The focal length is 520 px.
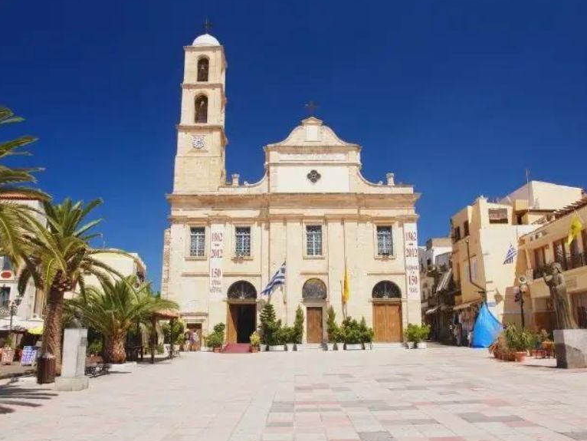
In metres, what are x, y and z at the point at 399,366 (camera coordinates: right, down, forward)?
(3.59, 4.92, 17.56)

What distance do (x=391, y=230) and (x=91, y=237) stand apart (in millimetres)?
21739

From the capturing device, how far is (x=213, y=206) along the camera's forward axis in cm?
3360

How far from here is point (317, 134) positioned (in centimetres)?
3467

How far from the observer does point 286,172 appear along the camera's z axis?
112 feet

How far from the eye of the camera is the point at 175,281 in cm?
3228

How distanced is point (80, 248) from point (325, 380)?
7980mm

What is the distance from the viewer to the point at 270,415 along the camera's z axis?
8.30m

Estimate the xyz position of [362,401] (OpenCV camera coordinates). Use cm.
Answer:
(128, 334, 959)

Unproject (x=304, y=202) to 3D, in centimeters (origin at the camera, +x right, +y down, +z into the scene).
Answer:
(71, -113, 3342)

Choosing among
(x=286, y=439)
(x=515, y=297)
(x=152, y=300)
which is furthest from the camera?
(x=515, y=297)

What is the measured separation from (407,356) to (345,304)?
8866mm

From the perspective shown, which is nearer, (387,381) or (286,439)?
(286,439)

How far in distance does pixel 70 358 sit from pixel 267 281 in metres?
20.5

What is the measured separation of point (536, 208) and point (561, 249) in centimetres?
882

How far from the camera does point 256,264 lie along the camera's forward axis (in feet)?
108

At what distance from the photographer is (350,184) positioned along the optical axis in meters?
33.8

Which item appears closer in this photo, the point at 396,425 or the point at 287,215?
the point at 396,425

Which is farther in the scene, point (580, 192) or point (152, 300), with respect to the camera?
point (580, 192)

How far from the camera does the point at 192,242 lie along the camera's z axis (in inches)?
1310

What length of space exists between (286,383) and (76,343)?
5.15 m

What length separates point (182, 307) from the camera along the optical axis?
32.0 meters

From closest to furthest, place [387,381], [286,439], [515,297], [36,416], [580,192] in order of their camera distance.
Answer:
[286,439]
[36,416]
[387,381]
[515,297]
[580,192]
